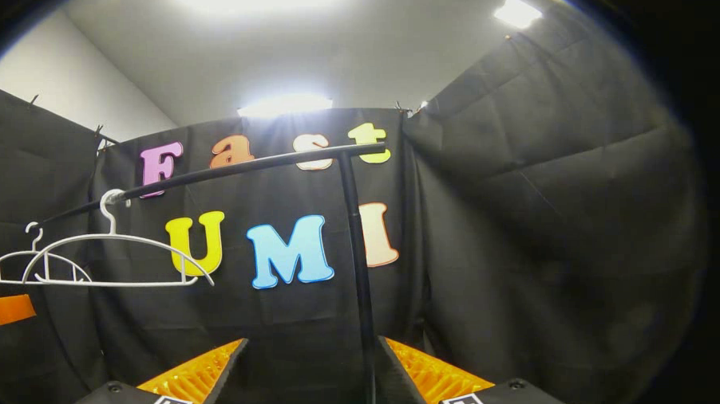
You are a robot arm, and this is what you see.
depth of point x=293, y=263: 99 cm
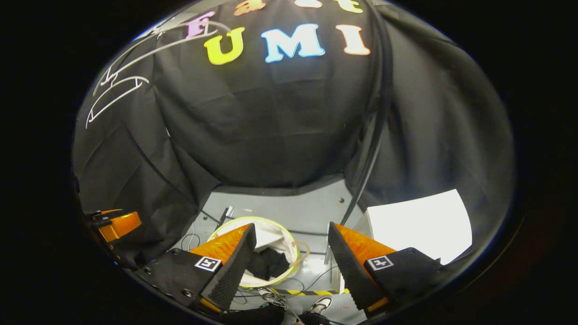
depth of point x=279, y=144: 97 cm
